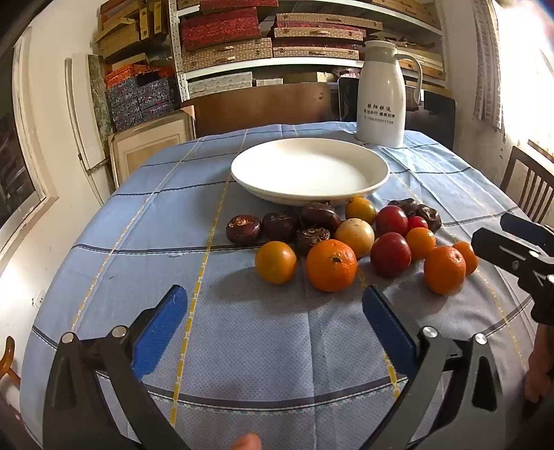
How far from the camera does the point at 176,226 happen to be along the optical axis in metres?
0.28

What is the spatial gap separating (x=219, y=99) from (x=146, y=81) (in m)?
0.61

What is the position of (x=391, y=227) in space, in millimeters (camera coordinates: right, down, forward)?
(124, 0, 201)

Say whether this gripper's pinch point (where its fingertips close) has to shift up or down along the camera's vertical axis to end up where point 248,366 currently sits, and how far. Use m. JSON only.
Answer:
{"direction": "down", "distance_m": 0.066}

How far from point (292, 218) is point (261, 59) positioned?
1187mm

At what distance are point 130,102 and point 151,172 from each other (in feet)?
3.71

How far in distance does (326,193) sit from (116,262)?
0.31 metres

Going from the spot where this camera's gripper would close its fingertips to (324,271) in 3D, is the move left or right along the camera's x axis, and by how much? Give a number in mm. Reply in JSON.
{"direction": "right", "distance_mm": 40}

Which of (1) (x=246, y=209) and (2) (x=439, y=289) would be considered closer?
(2) (x=439, y=289)

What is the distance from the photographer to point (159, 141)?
1085 mm

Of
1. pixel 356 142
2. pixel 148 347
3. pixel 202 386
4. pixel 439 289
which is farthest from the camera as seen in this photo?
pixel 356 142

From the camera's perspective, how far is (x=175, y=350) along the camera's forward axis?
139 mm

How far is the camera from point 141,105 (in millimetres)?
1043

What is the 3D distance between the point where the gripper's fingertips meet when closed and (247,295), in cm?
6.2

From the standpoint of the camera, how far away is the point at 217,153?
504mm

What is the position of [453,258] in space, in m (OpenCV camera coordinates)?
(0.159, 0.027, 0.137)

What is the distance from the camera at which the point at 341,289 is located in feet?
0.58

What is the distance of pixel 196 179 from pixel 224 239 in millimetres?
205

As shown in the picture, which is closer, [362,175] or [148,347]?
[148,347]

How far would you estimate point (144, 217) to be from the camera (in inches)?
11.91

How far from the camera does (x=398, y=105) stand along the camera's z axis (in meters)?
0.40

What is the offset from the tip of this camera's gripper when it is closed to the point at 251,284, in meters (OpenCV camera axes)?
(-0.020, 0.017, 0.062)

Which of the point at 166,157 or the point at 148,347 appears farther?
the point at 166,157

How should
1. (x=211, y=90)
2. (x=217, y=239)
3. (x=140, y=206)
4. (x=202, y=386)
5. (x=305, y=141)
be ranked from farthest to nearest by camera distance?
(x=211, y=90) → (x=305, y=141) → (x=140, y=206) → (x=217, y=239) → (x=202, y=386)

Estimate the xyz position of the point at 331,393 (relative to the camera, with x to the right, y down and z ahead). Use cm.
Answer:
(3.8, 11.1, 10.7)

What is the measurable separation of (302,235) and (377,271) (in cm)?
8.1

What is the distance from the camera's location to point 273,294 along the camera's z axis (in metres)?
0.18
